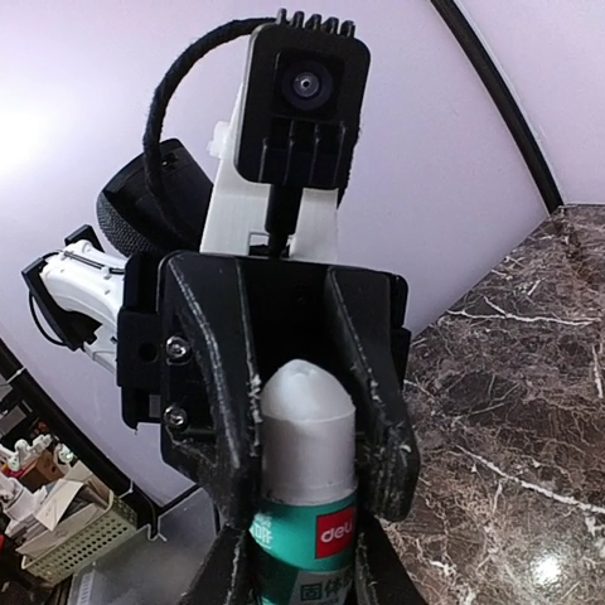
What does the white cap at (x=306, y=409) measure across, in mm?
About 17 millimetres, judging by the image.
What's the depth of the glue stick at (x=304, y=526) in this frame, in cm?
Roughly 7.1 centimetres.
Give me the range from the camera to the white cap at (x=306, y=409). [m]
Estimated at 0.076 metres.
